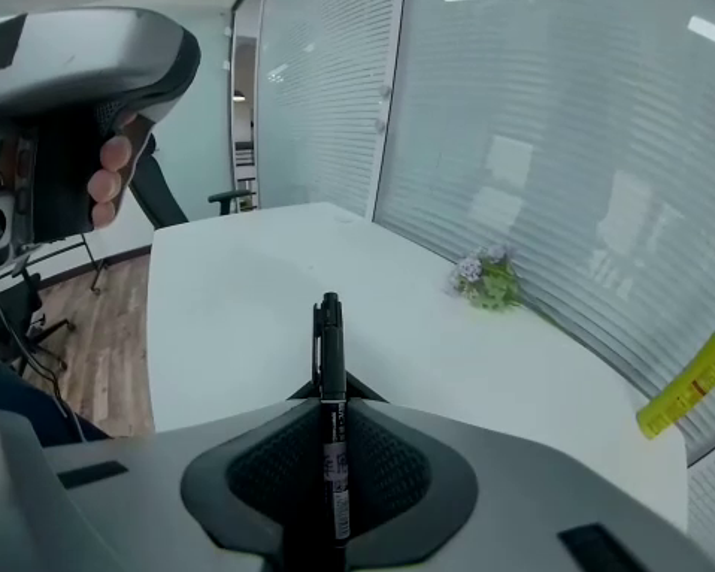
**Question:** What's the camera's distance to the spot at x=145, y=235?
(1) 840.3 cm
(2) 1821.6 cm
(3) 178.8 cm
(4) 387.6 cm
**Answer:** 3

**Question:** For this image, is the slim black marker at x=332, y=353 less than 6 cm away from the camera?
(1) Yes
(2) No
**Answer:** 2

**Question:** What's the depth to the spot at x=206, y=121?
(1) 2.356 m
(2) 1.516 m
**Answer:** 2

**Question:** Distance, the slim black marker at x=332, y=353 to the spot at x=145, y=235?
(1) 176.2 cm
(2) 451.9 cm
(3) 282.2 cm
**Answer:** 3

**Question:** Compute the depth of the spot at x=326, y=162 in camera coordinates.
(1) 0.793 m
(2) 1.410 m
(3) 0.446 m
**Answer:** 1

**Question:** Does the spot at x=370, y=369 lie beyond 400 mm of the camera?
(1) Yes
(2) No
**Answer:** 2

